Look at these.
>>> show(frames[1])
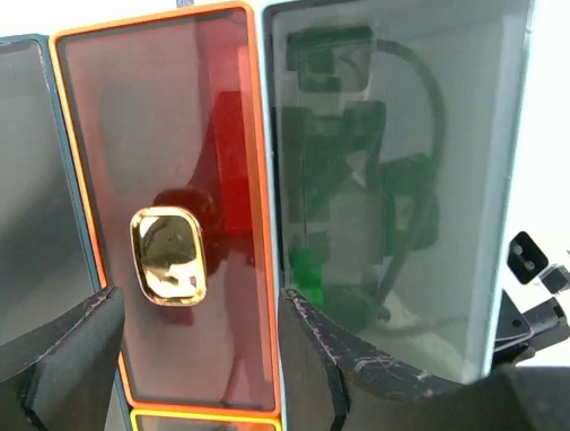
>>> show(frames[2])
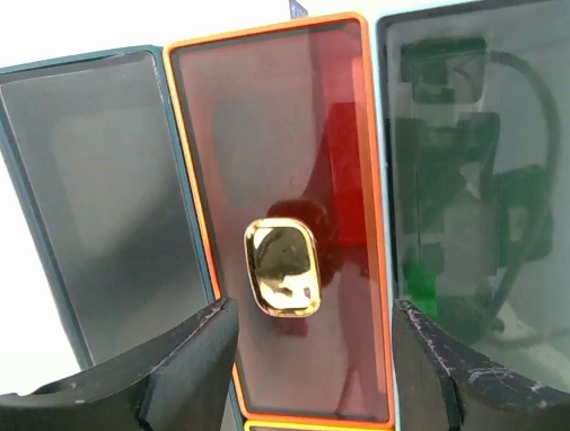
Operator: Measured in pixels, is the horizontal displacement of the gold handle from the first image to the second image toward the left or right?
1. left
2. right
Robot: 2.
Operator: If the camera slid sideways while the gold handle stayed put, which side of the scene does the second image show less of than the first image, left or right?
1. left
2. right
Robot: 2.
